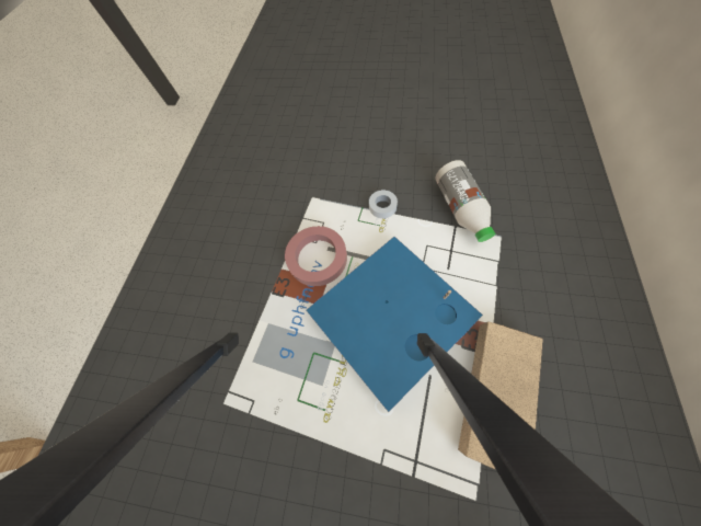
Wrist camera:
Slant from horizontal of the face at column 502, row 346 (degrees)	0
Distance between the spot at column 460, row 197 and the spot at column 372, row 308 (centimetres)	25.6
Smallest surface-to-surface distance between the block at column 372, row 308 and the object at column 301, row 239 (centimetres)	1.7
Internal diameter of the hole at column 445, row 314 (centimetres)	3.4
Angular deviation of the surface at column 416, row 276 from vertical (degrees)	90
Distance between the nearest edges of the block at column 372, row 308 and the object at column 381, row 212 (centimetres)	5.6
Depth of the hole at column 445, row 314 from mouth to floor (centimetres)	0.5
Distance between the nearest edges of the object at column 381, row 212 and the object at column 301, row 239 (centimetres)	8.6
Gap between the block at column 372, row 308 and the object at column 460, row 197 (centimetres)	9.9
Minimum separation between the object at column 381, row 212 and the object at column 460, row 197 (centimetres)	8.9
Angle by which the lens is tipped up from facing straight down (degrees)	24
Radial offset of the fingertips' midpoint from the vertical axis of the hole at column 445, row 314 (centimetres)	16.4
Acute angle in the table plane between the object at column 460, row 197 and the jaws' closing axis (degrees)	75
